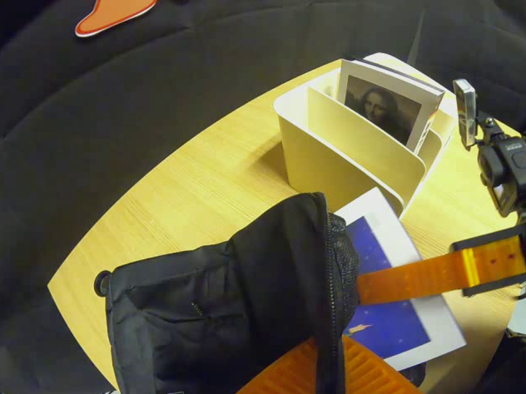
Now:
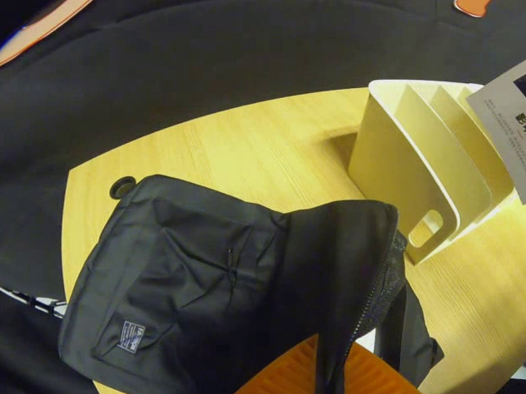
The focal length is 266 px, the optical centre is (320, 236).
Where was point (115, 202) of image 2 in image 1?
[103, 300]
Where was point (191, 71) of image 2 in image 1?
[104, 151]
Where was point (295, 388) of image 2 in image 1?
on the gripper
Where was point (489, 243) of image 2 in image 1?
[444, 197]
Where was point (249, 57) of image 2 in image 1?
[149, 114]
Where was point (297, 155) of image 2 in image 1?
[238, 187]
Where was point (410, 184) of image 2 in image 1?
[344, 180]
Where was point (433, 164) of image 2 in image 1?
[362, 152]
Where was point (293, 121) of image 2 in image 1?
[218, 155]
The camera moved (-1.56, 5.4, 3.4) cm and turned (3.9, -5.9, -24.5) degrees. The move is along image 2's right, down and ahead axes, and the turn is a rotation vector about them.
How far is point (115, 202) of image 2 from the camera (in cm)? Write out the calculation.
In image 1: (103, 300)
Lens distortion: too large to triangulate
Estimated depth ≈ 37.8 cm
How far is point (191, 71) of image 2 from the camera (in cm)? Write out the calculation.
In image 1: (104, 151)
Lens distortion: too large to triangulate
Estimated depth ≈ 36.6 cm
